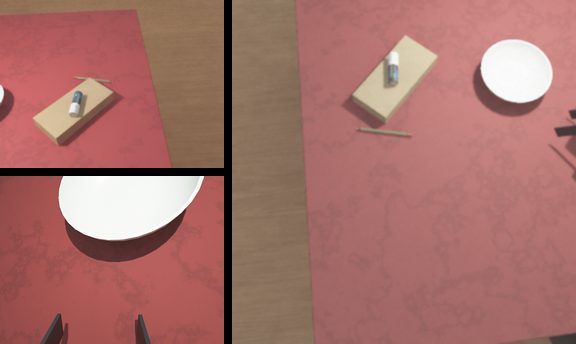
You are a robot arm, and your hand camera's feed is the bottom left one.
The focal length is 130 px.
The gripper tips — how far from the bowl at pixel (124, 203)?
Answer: about 5.6 inches
